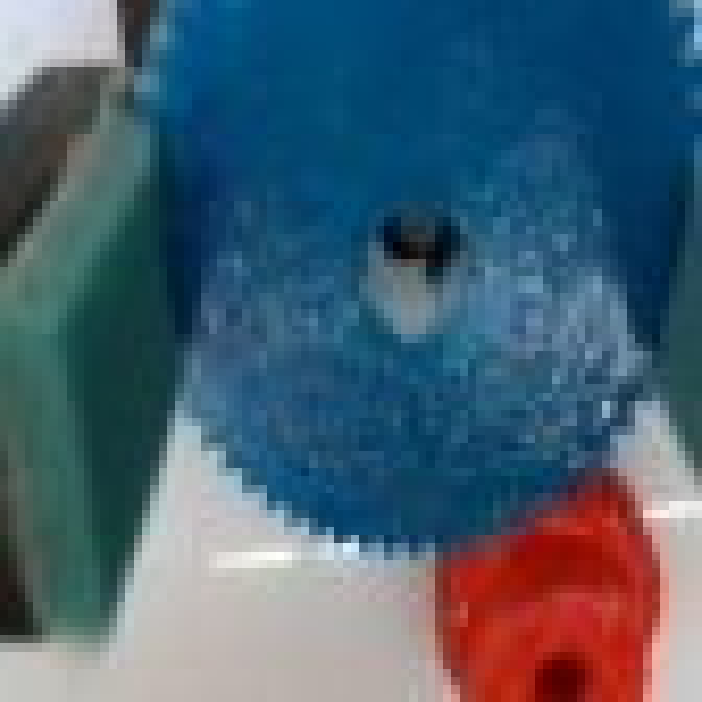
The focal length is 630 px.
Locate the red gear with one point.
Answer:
(555, 614)

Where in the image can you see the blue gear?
(338,355)

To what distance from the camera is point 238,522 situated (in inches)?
13.33
